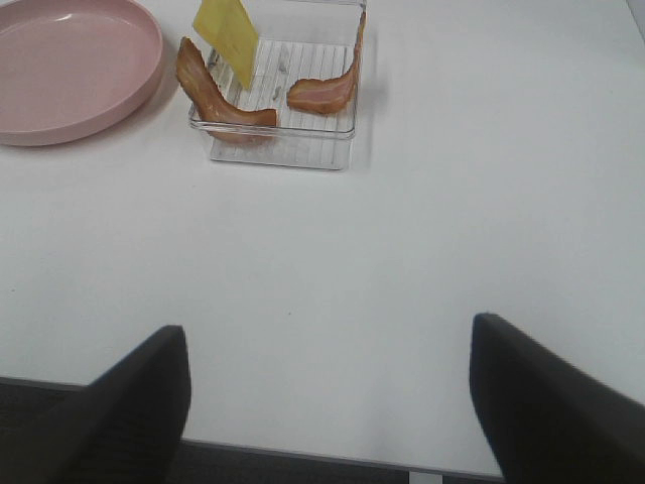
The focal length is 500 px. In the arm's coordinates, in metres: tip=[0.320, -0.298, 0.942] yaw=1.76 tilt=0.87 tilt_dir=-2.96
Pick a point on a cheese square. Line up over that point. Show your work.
Cheese square: at (229, 39)
Where the gripper would land: (311, 444)
Offset right in the picture ≈ -0.073 m
Offset up in the picture ≈ 0.335 m
Picture right, in the arm's axes = (cos(yaw), sin(yaw)) = (cos(1.76), sin(1.76)) = (-0.188, 0.982)
Picture up, in the arm's axes = (-sin(yaw), cos(yaw)) = (-0.982, -0.188)
Move = offset right * picture right + offset up * picture up = -0.073 * (-0.188, 0.982) + 0.335 * (-0.982, -0.188) = (-0.315, -0.135) m
Goal = tip + move = (0.320, -0.298) + (-0.315, -0.135) = (0.005, -0.433) m
Length of the move = sqrt((-0.315)^2 + (-0.135)^2) = 0.343 m
Already lined up (within 0.02 m)? 0.343 >= 0.02, so no
